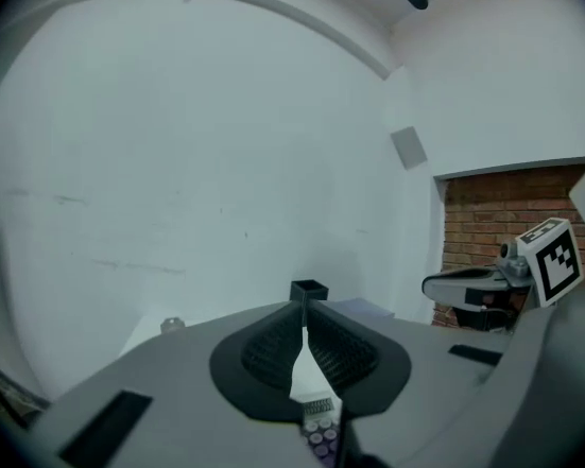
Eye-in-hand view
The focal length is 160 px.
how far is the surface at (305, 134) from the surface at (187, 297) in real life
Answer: About 65.8 cm.
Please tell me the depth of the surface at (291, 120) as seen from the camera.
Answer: Estimated at 49.6 cm.
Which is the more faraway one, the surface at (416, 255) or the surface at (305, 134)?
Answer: The surface at (416, 255) is the farther one.
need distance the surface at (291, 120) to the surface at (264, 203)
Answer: It comes to 32.1 cm.
